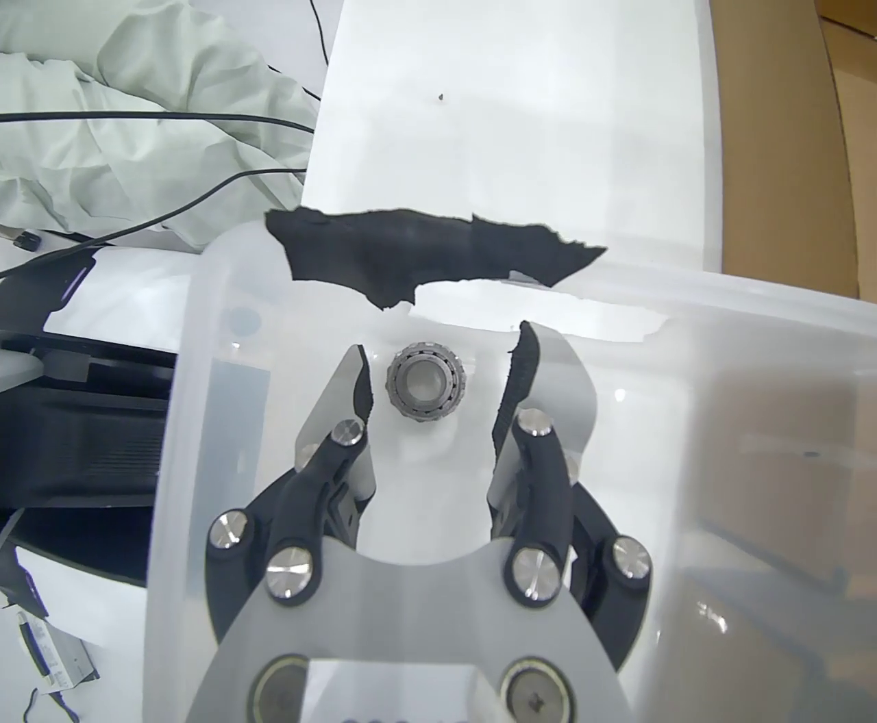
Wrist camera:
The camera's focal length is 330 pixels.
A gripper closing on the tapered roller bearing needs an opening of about 3.6 centimeters.
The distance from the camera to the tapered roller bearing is 15.1 centimeters.
